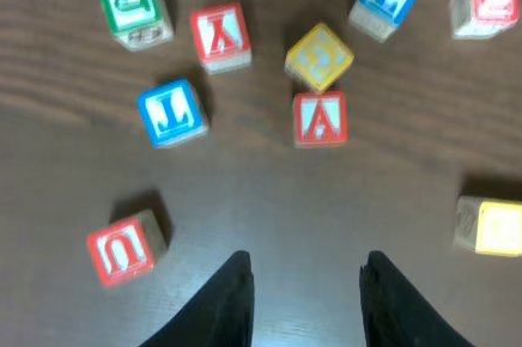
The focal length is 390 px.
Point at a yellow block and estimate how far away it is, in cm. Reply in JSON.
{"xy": [321, 56], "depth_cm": 23.3}
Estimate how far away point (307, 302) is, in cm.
25.7
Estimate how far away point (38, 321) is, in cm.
24.1
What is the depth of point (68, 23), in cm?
25.0
